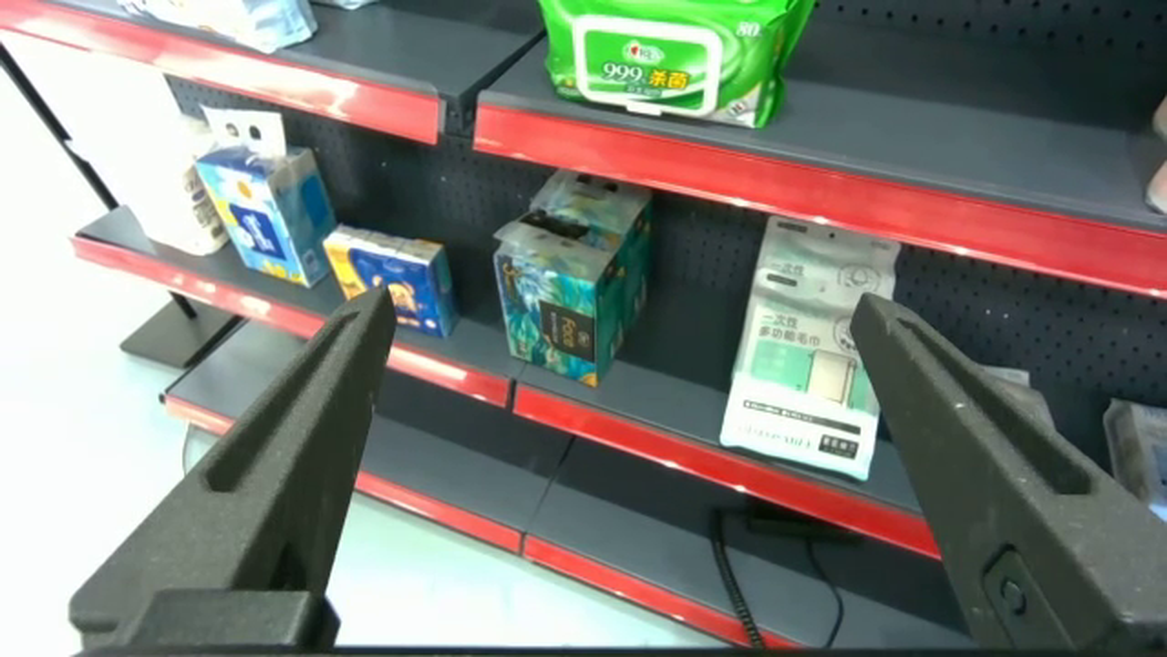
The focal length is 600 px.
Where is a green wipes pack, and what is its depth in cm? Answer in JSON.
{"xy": [682, 57], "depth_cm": 43.2}
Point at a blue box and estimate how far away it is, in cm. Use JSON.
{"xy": [378, 261], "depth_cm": 74.1}
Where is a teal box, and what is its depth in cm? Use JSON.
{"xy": [265, 190], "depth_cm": 76.0}
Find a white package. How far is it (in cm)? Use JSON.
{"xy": [1133, 420], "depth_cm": 68.8}
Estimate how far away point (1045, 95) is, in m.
0.507
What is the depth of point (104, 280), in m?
1.459
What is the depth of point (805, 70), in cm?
54.3
